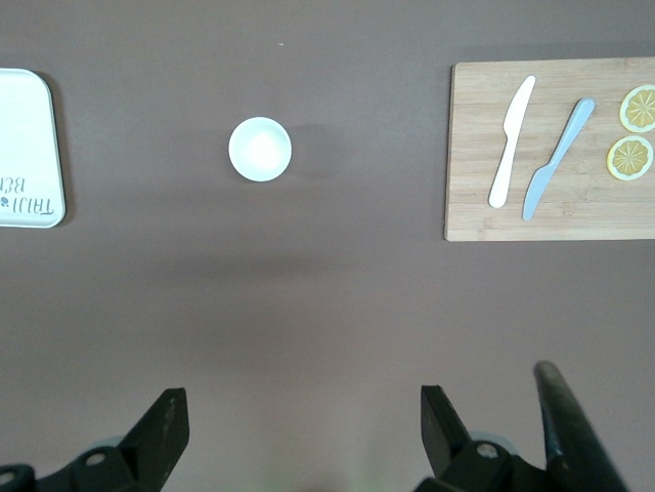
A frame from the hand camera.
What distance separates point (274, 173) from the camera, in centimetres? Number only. 48.5
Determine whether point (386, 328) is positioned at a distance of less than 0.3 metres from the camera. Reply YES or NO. NO
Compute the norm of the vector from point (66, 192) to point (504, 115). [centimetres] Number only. 63.2
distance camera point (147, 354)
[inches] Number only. 25.2
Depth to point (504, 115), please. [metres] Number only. 0.520
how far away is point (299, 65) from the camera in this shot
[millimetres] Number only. 529
